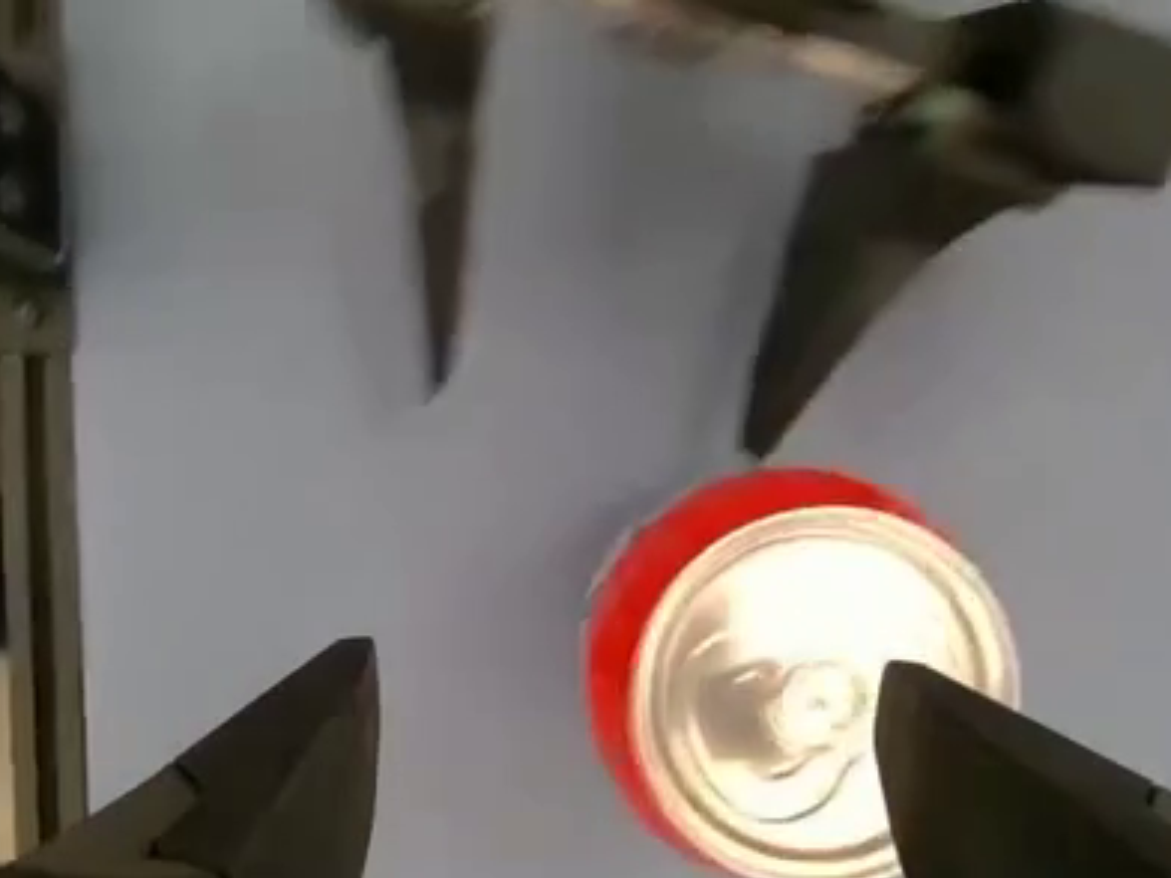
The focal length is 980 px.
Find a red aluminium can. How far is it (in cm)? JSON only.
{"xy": [793, 583], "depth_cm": 13.3}
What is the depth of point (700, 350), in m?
0.247
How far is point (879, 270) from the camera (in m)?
0.188
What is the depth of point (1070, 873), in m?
0.074
